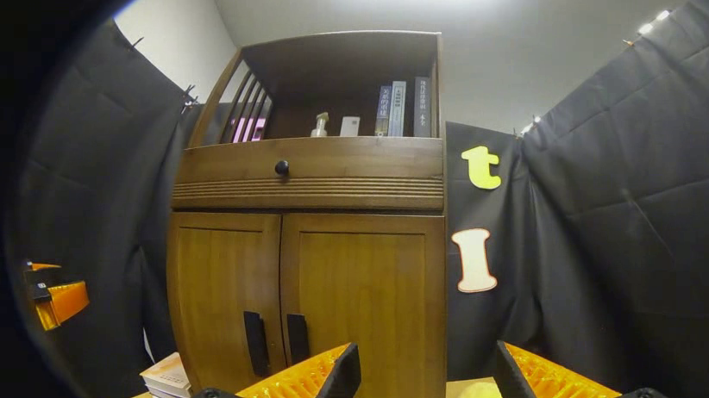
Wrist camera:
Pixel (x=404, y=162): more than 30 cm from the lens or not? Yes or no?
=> Yes.
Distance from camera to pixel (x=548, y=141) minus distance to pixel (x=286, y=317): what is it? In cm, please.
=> 63.7 cm.
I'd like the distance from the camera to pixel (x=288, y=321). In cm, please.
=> 41.9 cm.
